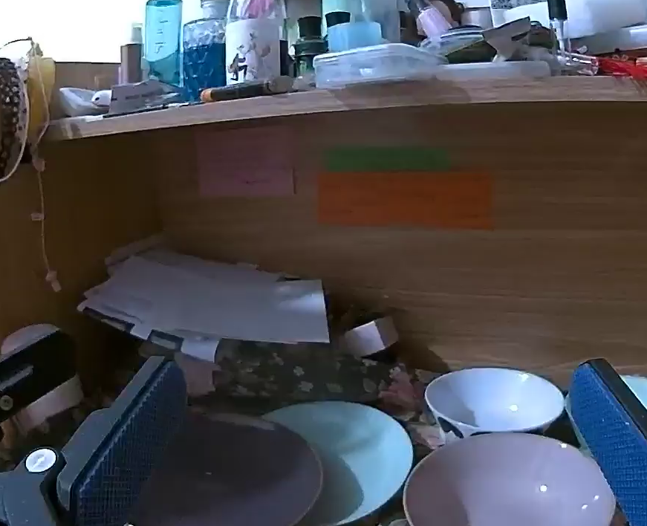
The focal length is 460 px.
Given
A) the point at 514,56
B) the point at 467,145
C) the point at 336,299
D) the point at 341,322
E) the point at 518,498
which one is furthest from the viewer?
the point at 336,299

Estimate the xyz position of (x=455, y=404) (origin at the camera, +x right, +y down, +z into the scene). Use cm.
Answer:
(14.2, 15.8, 47.5)

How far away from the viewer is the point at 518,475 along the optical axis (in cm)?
33.8

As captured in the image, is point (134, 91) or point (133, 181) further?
point (133, 181)

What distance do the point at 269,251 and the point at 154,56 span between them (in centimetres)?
28.5

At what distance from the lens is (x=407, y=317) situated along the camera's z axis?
547mm

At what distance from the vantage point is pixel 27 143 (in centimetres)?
39.7

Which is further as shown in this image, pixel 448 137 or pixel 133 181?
pixel 133 181

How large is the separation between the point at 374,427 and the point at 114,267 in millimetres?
381

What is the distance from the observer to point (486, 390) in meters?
0.48

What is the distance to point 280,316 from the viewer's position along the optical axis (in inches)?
18.75

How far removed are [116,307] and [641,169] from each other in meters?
0.59

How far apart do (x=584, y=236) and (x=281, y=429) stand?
37.3cm

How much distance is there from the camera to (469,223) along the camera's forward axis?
482mm

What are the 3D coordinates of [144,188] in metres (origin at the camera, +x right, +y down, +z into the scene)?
(-0.260, -0.103, 0.621)

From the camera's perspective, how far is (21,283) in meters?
0.44

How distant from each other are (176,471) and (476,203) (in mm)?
422

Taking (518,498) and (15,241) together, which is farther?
(15,241)

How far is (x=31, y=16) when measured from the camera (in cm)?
72.9

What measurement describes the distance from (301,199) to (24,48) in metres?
0.38

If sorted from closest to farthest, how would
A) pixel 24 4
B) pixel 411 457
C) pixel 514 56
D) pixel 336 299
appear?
pixel 514 56 → pixel 411 457 → pixel 336 299 → pixel 24 4

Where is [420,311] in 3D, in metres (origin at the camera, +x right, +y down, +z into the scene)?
(0.115, 0.059, 0.537)

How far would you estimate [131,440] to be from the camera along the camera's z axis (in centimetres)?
8.4
